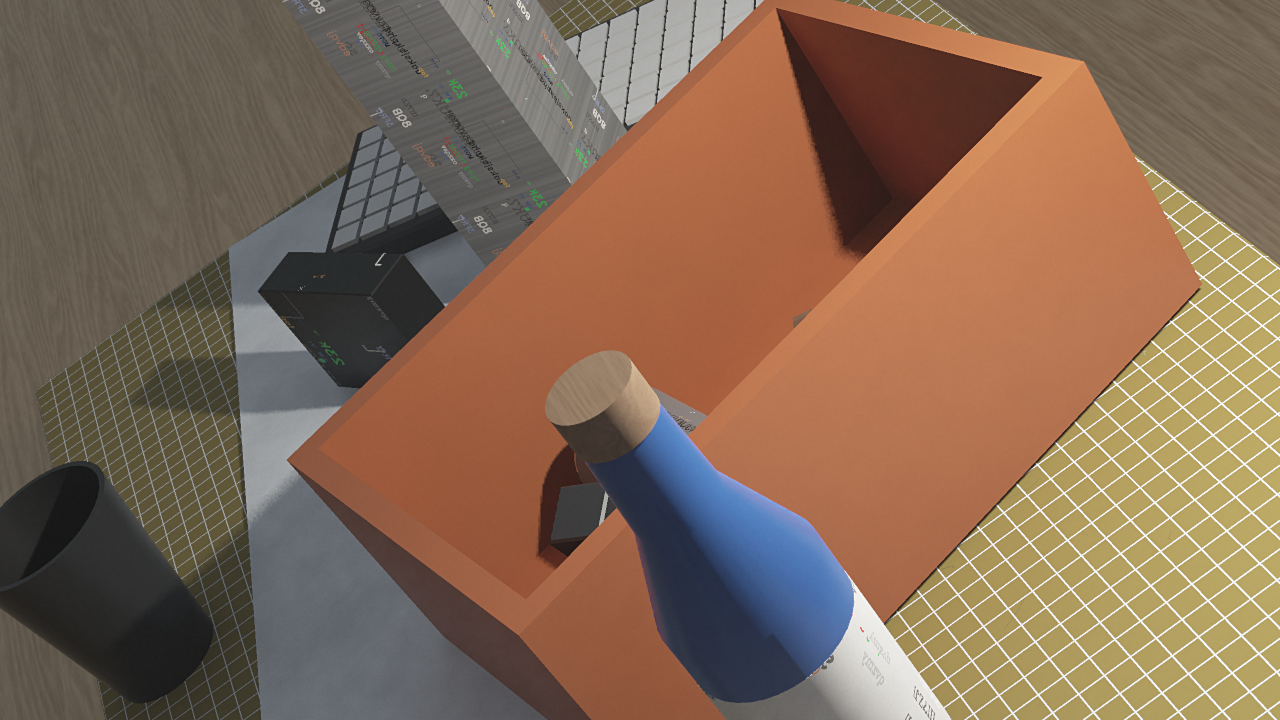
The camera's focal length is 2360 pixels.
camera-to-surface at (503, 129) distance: 1.128 meters
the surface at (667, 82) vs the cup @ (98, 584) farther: the surface at (667, 82)
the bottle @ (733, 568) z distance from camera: 0.719 meters
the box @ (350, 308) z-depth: 1.158 meters
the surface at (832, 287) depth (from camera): 1.069 meters
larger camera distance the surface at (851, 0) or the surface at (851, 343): the surface at (851, 0)
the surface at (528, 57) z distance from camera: 1.140 meters
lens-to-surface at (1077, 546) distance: 0.883 meters
